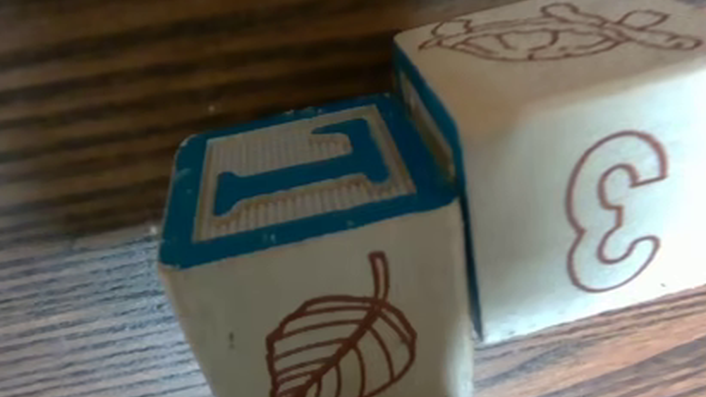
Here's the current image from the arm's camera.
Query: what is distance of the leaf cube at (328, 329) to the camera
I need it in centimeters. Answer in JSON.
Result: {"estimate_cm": 5.8}
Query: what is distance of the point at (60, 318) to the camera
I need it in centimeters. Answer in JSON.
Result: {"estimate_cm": 9.0}
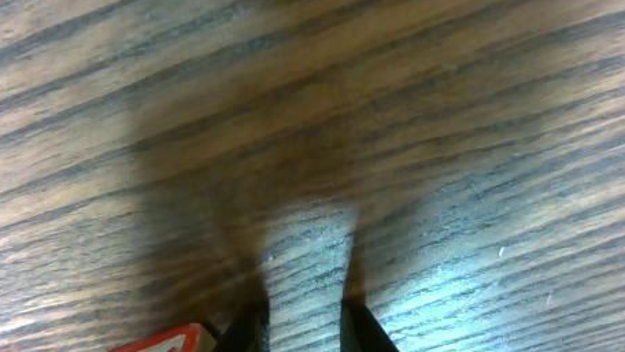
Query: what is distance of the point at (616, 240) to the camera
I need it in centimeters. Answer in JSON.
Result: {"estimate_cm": 8.2}
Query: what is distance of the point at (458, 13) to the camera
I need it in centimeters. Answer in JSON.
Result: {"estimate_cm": 6.4}
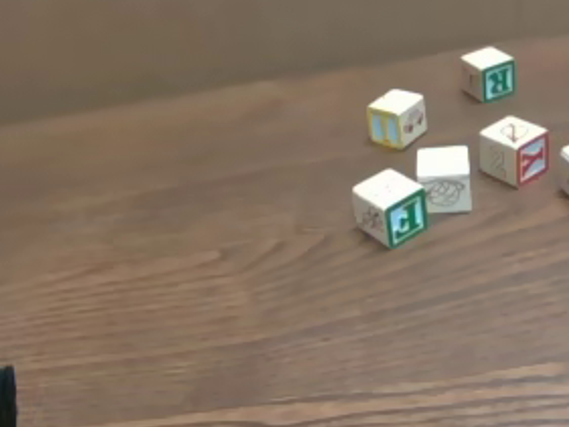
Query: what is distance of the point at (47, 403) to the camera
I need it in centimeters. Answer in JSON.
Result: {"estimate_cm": 33.9}
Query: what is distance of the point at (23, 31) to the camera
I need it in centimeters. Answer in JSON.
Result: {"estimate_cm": 64.4}
